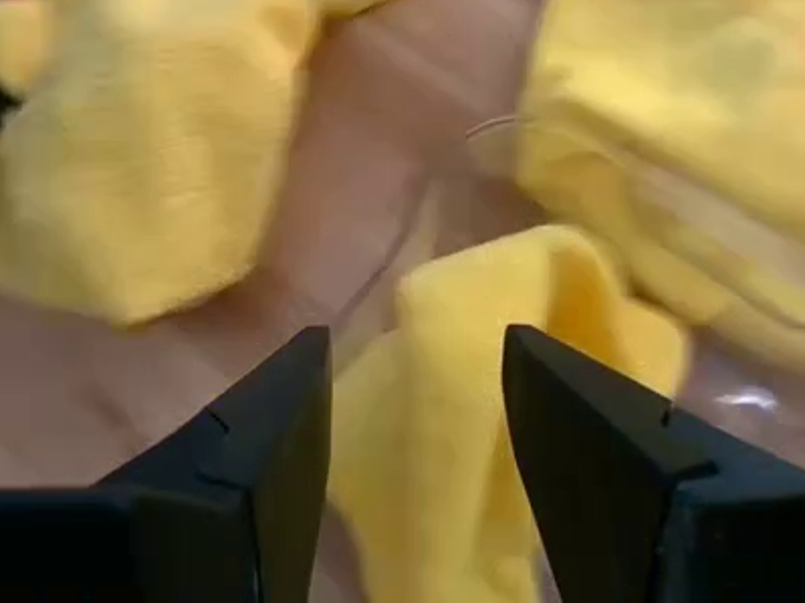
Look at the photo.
Comparing distances from the fingertips to the heaped yellow towel located at <426, 491> and to the cloth located at <713, 71>, the shorter one belongs to the heaped yellow towel.
